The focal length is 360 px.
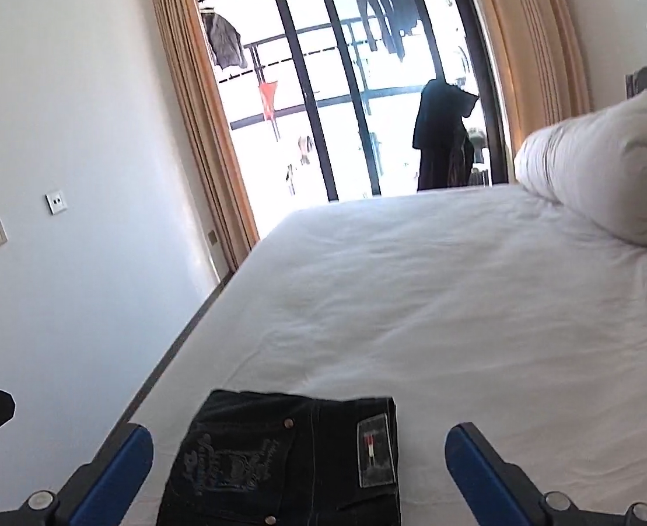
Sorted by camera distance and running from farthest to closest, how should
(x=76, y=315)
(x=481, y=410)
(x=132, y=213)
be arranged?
(x=132, y=213) > (x=76, y=315) > (x=481, y=410)

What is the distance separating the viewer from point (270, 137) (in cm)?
249.4

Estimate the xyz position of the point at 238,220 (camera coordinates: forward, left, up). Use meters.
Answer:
(2.221, 0.527, 0.274)

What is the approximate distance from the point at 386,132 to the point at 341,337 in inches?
80.12

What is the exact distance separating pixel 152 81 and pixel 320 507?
6.819 ft

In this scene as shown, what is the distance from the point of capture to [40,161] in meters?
0.948

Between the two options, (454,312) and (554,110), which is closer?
(454,312)

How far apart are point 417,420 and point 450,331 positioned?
0.193 metres

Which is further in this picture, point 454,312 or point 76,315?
point 76,315

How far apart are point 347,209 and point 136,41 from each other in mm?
1488

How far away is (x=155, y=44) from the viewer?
1684 mm

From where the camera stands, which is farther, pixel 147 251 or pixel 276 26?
pixel 276 26

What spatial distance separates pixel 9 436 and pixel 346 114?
94.66 inches

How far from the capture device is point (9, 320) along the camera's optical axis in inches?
29.87

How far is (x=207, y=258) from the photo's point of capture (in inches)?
83.15

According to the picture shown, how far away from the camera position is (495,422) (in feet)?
1.159

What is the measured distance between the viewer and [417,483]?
30.1cm

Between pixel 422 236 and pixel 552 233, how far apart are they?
380 millimetres

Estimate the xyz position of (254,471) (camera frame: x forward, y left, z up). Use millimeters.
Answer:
(307, 66, -203)

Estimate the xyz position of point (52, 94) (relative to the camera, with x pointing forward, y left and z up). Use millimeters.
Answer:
(992, 1006, 708)

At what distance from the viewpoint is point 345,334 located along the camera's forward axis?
22.92 inches

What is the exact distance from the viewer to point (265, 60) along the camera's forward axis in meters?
2.240

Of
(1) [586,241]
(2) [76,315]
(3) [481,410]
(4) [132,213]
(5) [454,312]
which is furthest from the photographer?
(4) [132,213]
